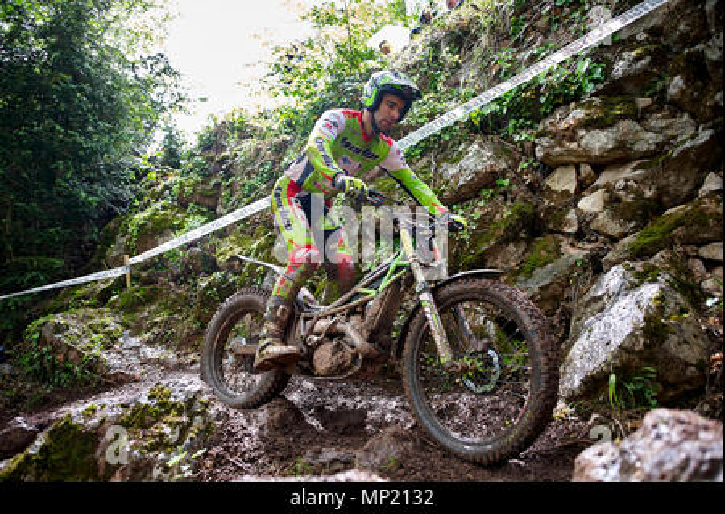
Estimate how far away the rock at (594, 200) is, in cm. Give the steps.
Edges: (577, 208), (607, 193)
Physical size ≈ 30.1 cm
Size in the image = √((607 - 577)² + (208 - 193)²) = 34 px
Focal length ≈ 390 px
Depth = focal length · physical size / size in the image = 390 · 30.1 / 34 = 345.3 cm
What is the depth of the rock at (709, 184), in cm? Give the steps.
Edges: (698, 189), (722, 189)
Physical size ≈ 16.5 cm
Size in the image = 722 - 698 = 24 px
Depth = focal length · physical size / size in the image = 390 · 16.5 / 24 = 268.1 cm
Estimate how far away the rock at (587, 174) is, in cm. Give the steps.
Edges: (584, 163), (584, 188)
Physical size ≈ 23.6 cm
Size in the image = 188 - 163 = 25 px
Depth = focal length · physical size / size in the image = 390 · 23.6 / 25 = 368.2 cm
